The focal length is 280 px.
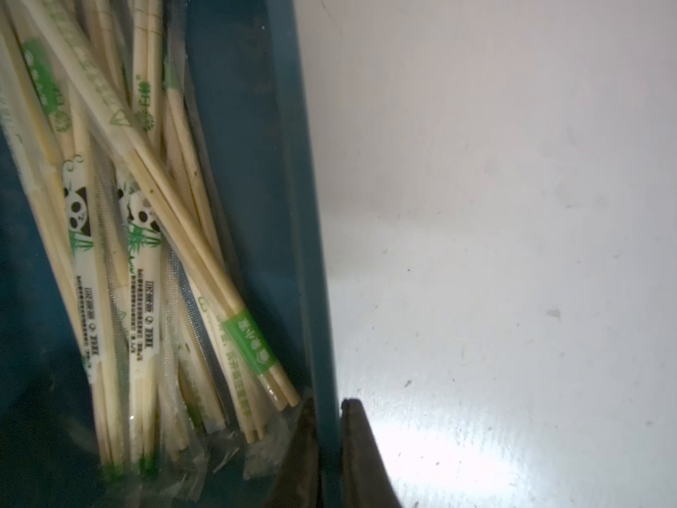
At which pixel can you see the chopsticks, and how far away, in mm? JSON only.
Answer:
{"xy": [138, 229], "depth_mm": 117}

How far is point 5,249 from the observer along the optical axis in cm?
13.2

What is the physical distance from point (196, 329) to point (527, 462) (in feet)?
0.571

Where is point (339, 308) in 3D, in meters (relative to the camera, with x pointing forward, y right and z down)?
(0.137, 0.000, 0.025)

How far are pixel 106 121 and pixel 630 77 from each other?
0.212 metres

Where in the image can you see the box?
(257,176)

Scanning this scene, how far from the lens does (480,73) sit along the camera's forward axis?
122 mm

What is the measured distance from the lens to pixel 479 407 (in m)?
0.141

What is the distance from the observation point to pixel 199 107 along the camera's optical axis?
126 millimetres

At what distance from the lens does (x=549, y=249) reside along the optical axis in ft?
0.426

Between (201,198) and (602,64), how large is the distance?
178 mm

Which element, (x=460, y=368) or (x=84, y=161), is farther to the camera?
(x=460, y=368)

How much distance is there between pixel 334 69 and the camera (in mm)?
124

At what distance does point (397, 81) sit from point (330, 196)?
2.15 inches

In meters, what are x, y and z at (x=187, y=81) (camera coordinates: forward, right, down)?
(0.123, -0.067, -0.071)

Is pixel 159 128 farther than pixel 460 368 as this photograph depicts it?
No

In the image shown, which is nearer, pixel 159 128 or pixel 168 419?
pixel 159 128

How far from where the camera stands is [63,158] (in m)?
0.112

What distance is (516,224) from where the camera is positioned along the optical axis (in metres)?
0.129
